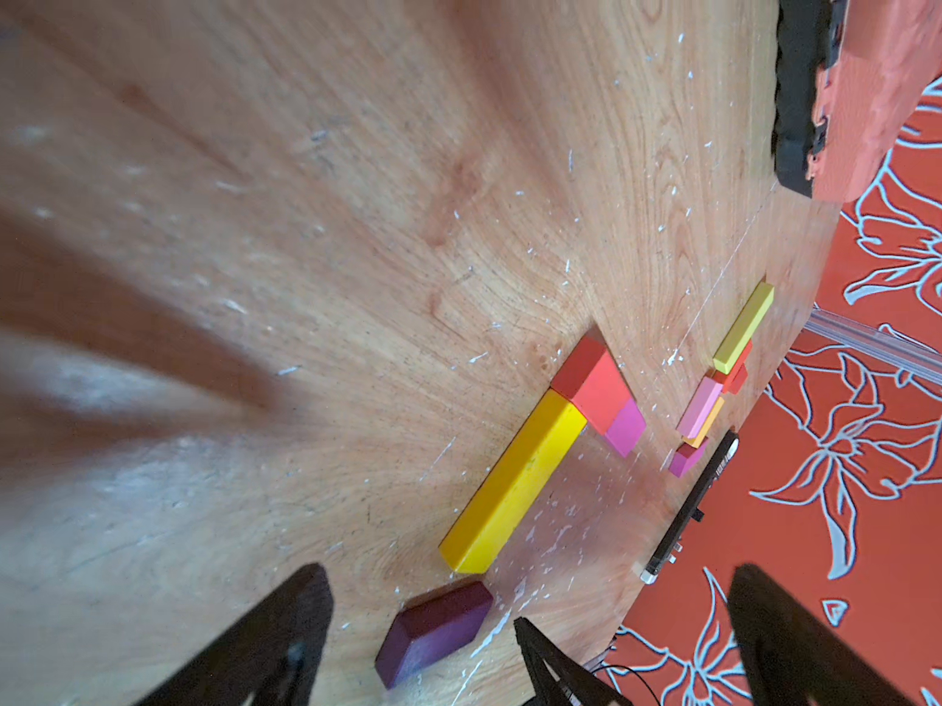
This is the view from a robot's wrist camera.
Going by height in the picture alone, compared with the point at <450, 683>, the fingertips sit higher.
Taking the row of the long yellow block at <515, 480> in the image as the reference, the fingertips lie below it.
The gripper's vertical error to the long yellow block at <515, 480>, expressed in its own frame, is 5 centimetres down.
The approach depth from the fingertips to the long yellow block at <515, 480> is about 8 centimetres.
